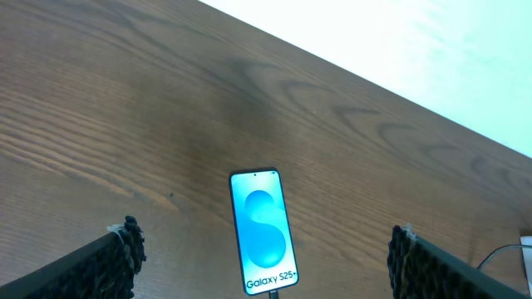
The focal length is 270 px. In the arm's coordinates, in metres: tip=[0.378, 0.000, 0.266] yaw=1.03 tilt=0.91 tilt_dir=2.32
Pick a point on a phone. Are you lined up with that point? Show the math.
Phone: at (267, 254)
Spot straight below the gripper: (190, 258)
Gap right in the image ≈ 0.096 m
Gap up in the image ≈ 0.007 m
Image right, in the arm's axes = (cos(yaw), sin(yaw)) = (cos(1.03), sin(1.03)) = (0.515, 0.857)
Image up, in the arm's axes = (-sin(yaw), cos(yaw)) = (-0.857, 0.515)
Move = gap right · image right + gap up · image up = 0.096 · (0.515, 0.857) + 0.007 · (-0.857, 0.515) = (0.043, 0.086) m
Target = tip + move = (0.378, 0.000) + (0.043, 0.086) = (0.421, 0.086) m
Distance to move = √(0.043² + 0.086²) = 0.096 m
Lined up (within 0.02 m)? 0.096 ≥ 0.02, so no
